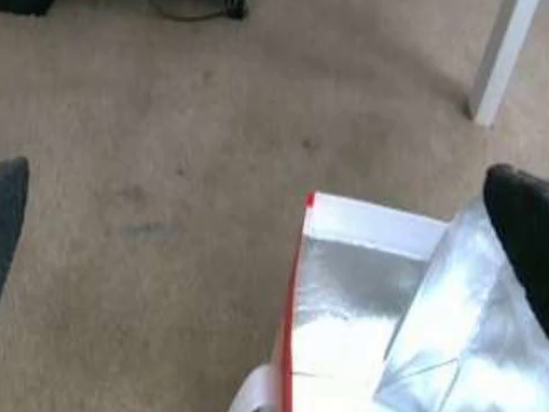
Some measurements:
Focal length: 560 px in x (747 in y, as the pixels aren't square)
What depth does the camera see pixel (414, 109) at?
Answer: about 36.8 inches
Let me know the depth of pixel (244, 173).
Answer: about 31.5 inches
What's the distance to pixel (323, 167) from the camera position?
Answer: about 32.6 inches
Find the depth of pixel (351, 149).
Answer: about 33.9 inches
